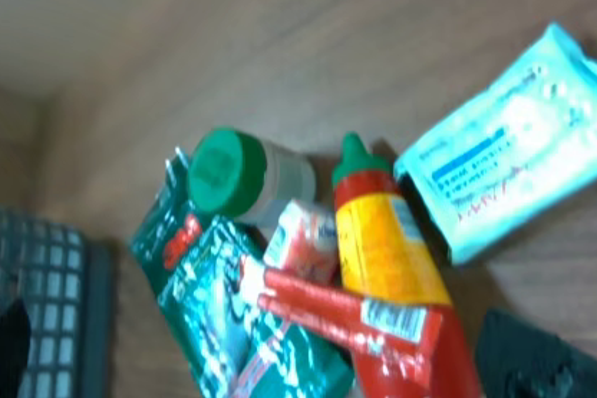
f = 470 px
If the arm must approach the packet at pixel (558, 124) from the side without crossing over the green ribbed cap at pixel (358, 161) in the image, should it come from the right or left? right
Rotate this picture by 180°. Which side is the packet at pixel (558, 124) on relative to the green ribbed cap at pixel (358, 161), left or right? left
